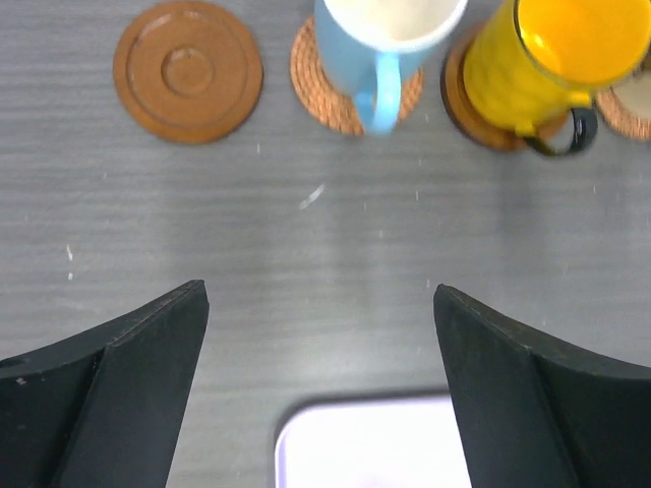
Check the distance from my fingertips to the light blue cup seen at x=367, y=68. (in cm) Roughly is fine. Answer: around 15 cm
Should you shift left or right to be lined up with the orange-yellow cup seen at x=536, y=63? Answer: right
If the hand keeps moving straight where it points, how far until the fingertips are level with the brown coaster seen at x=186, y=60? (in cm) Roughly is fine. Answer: around 22 cm
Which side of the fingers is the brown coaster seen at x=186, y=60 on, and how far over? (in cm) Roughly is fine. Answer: left 10 cm
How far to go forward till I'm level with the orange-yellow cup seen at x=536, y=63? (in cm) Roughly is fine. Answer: around 15 cm
